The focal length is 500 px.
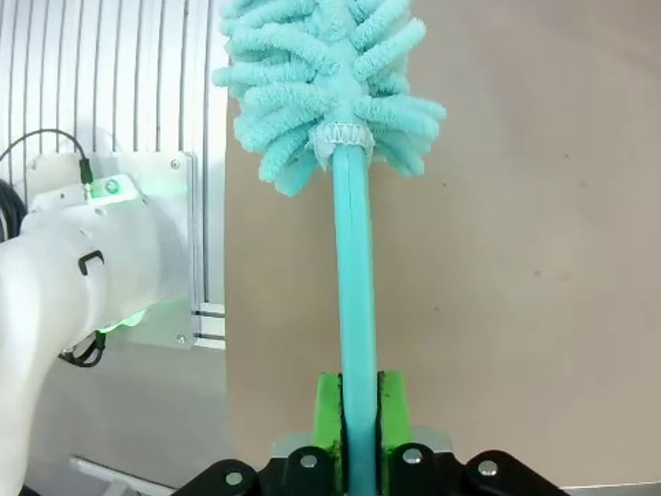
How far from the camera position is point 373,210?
0.390m

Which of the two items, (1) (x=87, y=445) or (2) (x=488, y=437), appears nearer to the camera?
(2) (x=488, y=437)

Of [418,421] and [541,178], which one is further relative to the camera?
[418,421]

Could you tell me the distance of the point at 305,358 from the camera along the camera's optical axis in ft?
1.397

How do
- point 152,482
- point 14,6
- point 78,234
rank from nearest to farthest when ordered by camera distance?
point 78,234 → point 14,6 → point 152,482

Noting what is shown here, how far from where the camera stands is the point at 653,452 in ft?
1.334

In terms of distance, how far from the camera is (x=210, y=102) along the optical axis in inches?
20.60

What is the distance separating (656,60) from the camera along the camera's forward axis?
331mm

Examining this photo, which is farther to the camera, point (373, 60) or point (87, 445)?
point (87, 445)

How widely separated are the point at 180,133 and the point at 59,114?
179mm

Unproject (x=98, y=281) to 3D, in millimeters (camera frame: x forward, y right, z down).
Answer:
(411, -209, 30)

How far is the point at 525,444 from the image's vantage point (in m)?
0.420

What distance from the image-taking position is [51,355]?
0.348 meters

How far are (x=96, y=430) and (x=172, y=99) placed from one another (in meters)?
1.488

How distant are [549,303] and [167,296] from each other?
0.416 metres

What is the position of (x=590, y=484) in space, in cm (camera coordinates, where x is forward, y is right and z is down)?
(42.2, 27.1, 24.5)

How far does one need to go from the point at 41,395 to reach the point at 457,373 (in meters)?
1.732

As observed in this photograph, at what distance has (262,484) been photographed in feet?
0.326

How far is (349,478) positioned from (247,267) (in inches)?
11.98

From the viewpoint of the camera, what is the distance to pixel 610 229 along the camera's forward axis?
36.8 centimetres

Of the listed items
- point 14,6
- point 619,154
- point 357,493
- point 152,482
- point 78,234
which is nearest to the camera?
point 357,493

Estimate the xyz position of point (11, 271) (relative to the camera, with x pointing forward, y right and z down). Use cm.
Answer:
(33.5, -25.3, 1.8)

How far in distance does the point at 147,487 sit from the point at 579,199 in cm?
173.9
